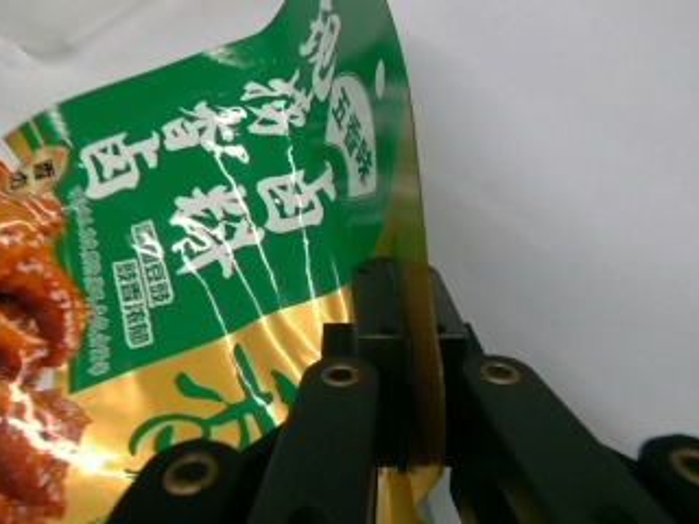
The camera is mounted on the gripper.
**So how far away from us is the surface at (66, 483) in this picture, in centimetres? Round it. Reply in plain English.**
The camera is separated from the surface at (66, 483) by 11 cm.

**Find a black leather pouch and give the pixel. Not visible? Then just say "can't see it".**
can't see it

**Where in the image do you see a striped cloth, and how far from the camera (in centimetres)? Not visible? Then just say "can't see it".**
can't see it

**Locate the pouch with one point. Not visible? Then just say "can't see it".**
(215, 263)

